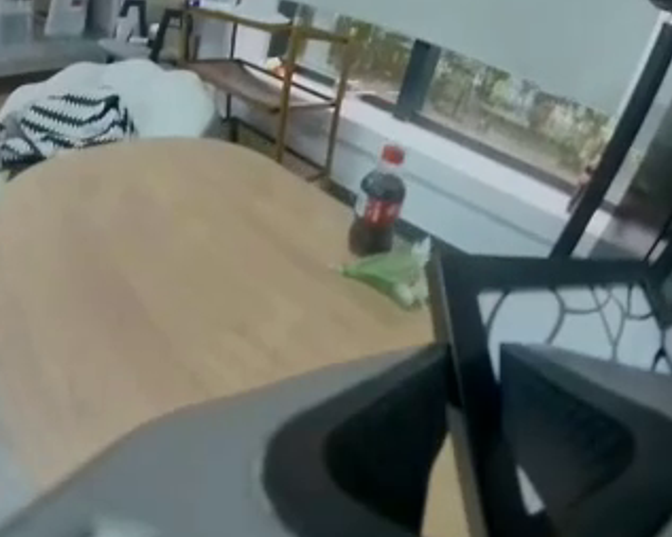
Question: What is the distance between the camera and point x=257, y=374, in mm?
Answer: Approximately 310 mm.

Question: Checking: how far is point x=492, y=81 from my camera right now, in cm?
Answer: Approximately 101.7 cm.

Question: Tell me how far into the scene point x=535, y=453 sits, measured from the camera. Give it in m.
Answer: Approximately 0.078 m.

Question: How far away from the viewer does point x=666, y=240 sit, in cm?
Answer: Approximately 38.9 cm.

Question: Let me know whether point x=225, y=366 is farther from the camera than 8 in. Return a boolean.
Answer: True

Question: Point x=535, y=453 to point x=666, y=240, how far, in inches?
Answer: Approximately 25.0 in.

